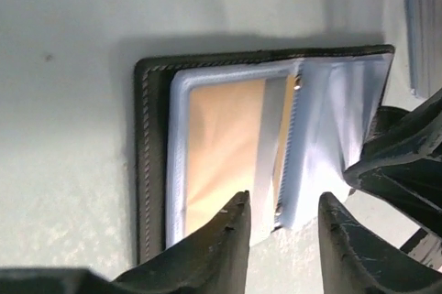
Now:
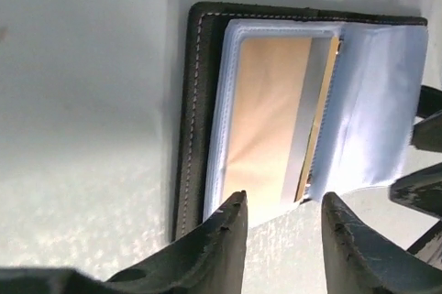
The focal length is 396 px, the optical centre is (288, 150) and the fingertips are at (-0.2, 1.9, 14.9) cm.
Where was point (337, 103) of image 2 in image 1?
[299, 136]
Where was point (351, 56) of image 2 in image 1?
[311, 90]
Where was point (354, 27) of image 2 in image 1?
[312, 62]
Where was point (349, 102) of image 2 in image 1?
[312, 133]
